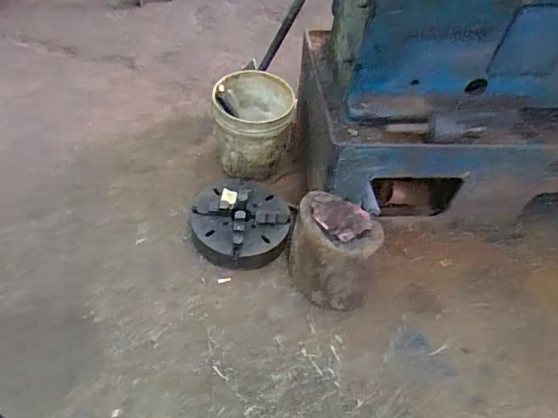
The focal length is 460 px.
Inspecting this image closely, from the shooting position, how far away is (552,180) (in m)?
1.694

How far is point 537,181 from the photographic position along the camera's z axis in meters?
1.627

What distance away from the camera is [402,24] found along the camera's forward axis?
130.2 cm

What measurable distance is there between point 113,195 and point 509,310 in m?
1.400

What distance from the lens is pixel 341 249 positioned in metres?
1.347

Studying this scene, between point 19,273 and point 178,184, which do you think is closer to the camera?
point 19,273

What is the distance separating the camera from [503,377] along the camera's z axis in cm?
139.8

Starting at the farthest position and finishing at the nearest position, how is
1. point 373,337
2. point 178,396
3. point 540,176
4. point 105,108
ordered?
point 105,108, point 540,176, point 373,337, point 178,396

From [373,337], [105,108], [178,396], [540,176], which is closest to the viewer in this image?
[178,396]

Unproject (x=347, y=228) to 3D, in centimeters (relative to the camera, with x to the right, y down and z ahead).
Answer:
(19.7, 5.9, 138.2)

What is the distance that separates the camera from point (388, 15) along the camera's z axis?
1.287m

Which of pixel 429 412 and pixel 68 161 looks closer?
pixel 429 412

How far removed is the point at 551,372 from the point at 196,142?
143.7 cm

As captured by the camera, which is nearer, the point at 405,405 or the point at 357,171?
the point at 405,405

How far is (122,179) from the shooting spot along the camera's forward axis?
168.0cm

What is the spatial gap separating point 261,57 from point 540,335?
1.528 metres

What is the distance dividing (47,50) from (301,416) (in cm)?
194.8

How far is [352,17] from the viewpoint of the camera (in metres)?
1.386

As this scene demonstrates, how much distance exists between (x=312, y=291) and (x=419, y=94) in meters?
0.692

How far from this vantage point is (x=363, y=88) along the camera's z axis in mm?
1436

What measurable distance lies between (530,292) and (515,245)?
174 millimetres

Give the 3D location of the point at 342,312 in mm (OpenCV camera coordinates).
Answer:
(193, 321, 1438)

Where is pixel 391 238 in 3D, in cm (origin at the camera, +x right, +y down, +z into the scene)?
(38.9, 10.7, 166.1)
